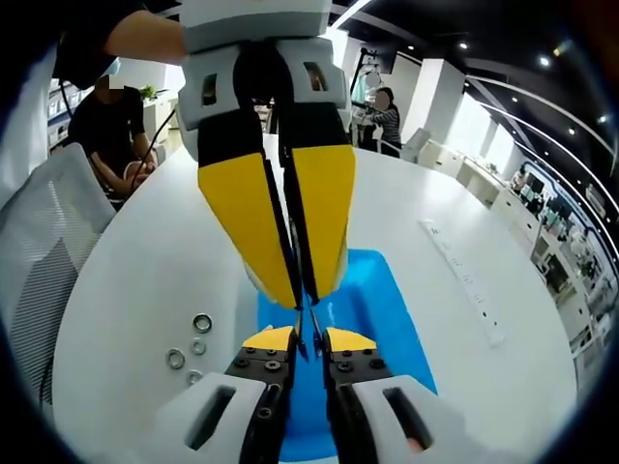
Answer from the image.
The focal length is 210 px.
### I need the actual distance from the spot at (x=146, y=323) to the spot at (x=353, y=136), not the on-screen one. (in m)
Approximately 2.326 m

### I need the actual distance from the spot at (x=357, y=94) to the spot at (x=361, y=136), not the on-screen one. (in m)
Approximately 0.693 m

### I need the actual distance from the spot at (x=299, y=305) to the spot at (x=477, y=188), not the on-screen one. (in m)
Approximately 3.336 m

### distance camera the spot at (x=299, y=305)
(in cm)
Approximately 5.9 cm

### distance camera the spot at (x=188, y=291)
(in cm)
Approximately 17.8 cm

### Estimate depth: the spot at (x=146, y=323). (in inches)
Approximately 5.4 in

